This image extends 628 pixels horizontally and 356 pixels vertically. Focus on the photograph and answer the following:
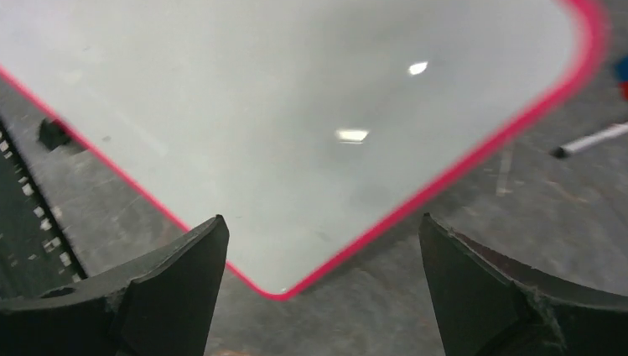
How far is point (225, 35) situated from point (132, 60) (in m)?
0.076

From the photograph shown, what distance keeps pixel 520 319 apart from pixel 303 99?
0.150 meters

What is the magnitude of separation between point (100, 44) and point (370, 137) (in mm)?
182

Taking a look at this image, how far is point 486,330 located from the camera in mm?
84

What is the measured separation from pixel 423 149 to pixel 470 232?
20.0 centimetres

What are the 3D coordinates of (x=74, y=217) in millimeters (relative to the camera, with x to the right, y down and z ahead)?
(-207, 34, 318)

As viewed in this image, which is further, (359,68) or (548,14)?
(359,68)

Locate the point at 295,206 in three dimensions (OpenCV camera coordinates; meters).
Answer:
(-0.012, 0.019, 0.236)

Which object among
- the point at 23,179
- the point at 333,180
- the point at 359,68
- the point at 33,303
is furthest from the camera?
the point at 23,179

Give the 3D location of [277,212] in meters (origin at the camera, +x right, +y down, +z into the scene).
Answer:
(-0.024, 0.023, 0.245)

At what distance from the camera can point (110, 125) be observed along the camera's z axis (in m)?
0.271

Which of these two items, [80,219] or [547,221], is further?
[547,221]

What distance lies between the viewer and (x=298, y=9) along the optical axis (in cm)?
17.1

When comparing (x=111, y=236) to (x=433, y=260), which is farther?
(x=111, y=236)

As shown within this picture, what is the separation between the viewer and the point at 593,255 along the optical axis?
0.351m

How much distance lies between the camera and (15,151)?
0.316m

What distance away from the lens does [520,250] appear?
34.6 centimetres

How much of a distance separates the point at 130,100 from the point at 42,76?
8.5 centimetres

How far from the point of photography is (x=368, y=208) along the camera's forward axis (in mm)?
213

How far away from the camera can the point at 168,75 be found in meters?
0.224

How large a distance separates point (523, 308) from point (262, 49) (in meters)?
0.166

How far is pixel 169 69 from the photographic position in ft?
0.725

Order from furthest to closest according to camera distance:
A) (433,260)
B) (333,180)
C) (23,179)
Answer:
(23,179) → (333,180) → (433,260)
